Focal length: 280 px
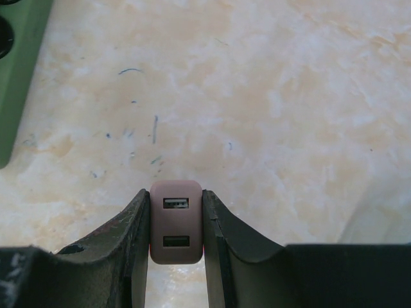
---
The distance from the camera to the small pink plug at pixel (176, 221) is 13.0 centimetres.
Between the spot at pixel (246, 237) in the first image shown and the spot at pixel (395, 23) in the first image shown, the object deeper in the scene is the spot at pixel (395, 23) in the first image shown.
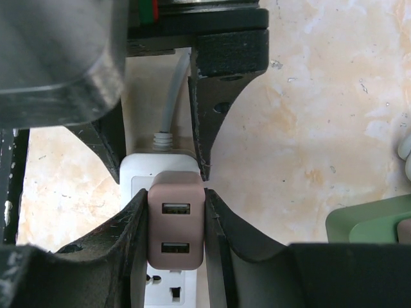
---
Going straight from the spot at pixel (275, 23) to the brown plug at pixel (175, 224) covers 15.5 centimetres.
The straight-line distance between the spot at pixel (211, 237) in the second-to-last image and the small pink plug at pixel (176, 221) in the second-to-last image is 4.2 centimetres.
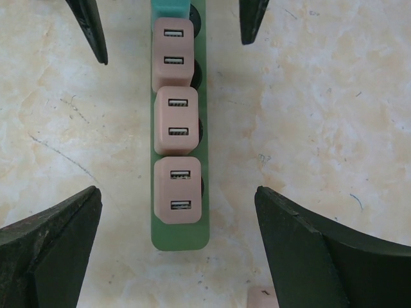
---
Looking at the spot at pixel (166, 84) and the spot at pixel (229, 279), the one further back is the spot at pixel (229, 279).
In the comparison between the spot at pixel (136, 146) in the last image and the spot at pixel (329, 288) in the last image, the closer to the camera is the spot at pixel (329, 288) in the last image.
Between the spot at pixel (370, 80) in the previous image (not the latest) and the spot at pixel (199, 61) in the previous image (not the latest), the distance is 16.6 centimetres.
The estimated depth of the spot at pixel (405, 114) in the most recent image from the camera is 28.9 centimetres.
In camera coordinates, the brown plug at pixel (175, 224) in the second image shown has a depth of 12.2 centimetres.
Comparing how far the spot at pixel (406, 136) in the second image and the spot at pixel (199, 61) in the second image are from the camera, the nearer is the spot at pixel (199, 61) in the second image.
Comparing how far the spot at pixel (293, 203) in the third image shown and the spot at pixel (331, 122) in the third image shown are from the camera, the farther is the spot at pixel (331, 122) in the third image shown.
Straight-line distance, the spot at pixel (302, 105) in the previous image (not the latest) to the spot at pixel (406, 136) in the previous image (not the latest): 7.0 centimetres.
